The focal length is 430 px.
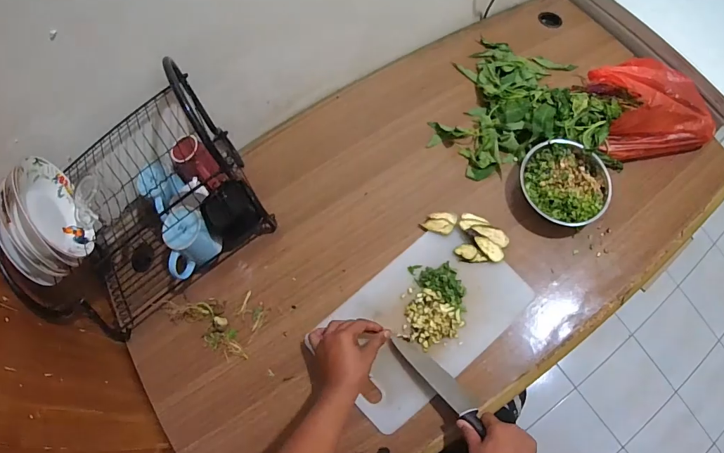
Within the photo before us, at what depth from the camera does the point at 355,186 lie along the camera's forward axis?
0.848 m

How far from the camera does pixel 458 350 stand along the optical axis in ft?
2.324

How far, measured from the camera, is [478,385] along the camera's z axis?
68.3 cm

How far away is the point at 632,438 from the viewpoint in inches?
44.83

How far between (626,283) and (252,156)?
0.817m

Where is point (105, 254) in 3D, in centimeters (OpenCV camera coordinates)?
(-59.1, 6.1, 85.7)

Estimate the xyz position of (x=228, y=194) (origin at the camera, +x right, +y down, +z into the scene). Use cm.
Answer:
(-24.0, -5.6, 74.6)

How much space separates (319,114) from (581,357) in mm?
1159

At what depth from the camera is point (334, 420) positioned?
553mm

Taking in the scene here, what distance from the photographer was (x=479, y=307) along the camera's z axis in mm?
730

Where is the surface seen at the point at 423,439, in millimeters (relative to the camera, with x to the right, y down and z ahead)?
(93, 359, 663)

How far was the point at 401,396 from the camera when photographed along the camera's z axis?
2.290ft

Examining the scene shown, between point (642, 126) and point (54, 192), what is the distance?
1138 mm

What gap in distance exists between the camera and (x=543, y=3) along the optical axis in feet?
3.247

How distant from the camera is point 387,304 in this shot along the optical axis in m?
0.755
